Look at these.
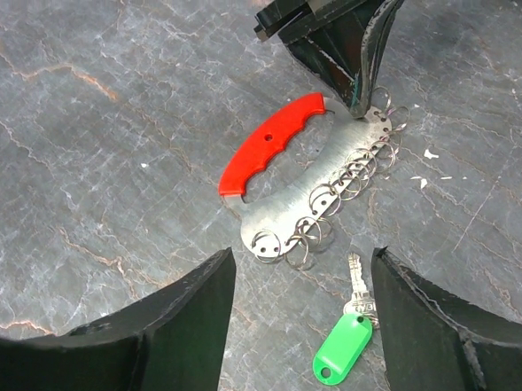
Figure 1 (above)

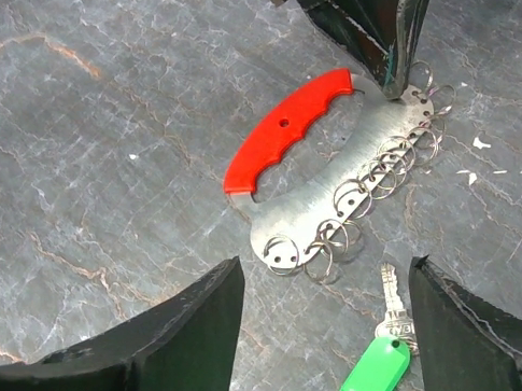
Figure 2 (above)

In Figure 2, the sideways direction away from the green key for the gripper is left.
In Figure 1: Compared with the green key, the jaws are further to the left in the image.
